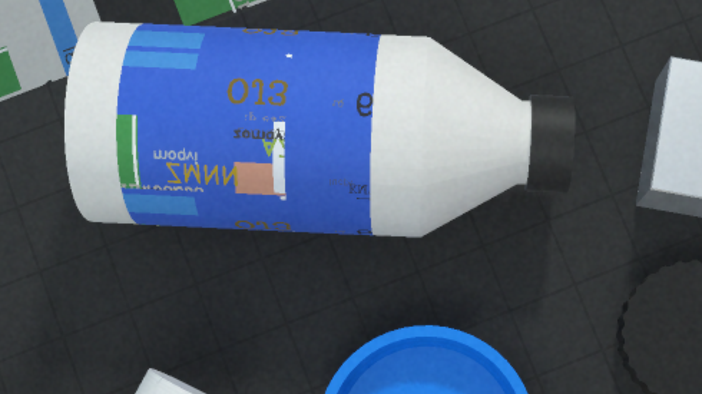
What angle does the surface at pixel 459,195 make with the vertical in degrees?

26 degrees

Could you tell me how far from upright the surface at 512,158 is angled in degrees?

45 degrees

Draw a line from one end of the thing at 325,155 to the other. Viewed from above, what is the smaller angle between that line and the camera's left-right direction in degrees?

3 degrees

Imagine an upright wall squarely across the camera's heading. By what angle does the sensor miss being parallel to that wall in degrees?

78 degrees

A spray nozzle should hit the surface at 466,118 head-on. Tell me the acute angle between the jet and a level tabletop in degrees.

58 degrees

